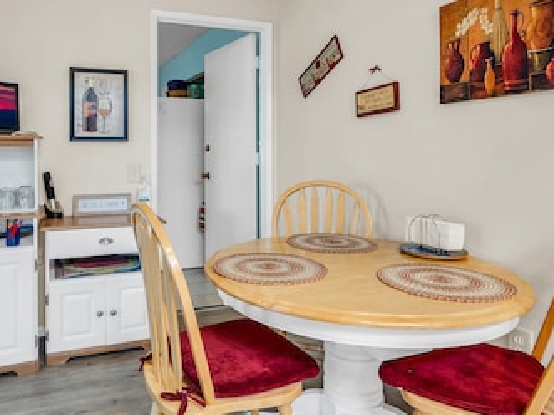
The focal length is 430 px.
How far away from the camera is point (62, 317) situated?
228 cm

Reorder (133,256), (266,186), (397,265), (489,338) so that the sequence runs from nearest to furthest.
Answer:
(489,338), (397,265), (133,256), (266,186)

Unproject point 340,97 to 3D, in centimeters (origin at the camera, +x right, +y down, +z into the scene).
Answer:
(36, -67, 260)

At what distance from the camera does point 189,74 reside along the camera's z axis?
4.98m

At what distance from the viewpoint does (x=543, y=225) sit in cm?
171

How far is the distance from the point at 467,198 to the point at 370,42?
0.98m

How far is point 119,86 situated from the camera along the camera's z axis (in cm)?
263

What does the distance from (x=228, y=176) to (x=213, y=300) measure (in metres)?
1.01

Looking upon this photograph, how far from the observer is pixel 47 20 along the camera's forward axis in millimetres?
2364

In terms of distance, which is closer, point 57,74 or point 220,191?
point 57,74

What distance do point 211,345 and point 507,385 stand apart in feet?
2.82

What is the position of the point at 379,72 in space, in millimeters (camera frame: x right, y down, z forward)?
(518, -724, 2305)

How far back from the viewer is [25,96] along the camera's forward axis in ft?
7.75

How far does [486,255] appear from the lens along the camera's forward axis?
1.90 m

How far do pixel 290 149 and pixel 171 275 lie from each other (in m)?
2.10

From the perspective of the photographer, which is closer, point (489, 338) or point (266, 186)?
point (489, 338)

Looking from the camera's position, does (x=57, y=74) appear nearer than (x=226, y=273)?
No

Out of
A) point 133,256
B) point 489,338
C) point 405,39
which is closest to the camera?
point 489,338

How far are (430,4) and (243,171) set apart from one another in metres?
1.86

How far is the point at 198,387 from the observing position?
51.6 inches

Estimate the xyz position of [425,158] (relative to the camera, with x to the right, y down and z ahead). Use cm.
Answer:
(66, -24, 210)

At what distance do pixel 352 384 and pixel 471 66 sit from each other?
1.33 meters

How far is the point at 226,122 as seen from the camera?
3.60m
